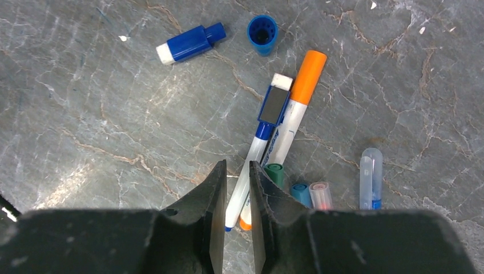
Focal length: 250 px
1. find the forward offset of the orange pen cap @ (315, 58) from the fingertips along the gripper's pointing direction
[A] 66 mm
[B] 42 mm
B
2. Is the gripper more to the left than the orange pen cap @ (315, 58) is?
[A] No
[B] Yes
B
